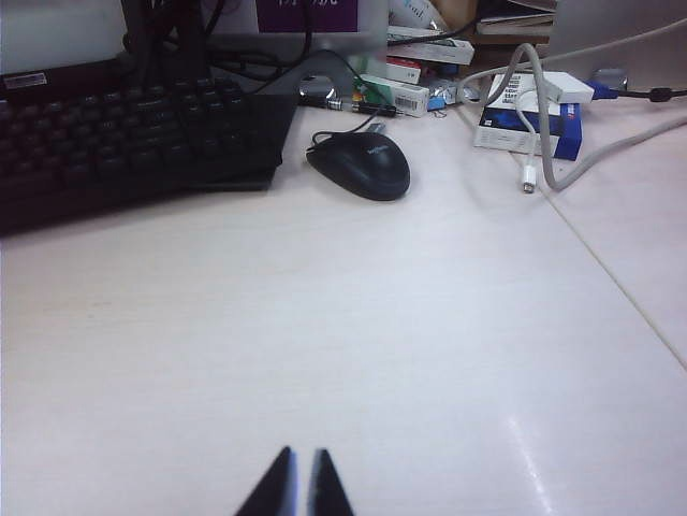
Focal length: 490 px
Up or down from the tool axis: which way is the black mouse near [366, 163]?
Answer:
Go down.
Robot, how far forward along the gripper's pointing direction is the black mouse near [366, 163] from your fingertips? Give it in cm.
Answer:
Roughly 32.7 centimetres ahead of the tips.
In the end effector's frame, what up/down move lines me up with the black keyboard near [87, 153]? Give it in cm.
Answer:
Move the gripper 3.4 centimetres down.
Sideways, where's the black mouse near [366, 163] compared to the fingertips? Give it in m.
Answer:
Looks like 0.018 metres right.
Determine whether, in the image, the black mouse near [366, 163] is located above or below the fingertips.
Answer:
The black mouse near [366, 163] appears above the fingertips in the image.
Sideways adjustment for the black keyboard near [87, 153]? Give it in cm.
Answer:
It's 20.1 centimetres left.
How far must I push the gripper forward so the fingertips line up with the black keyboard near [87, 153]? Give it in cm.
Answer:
I'd say 30.8 centimetres.
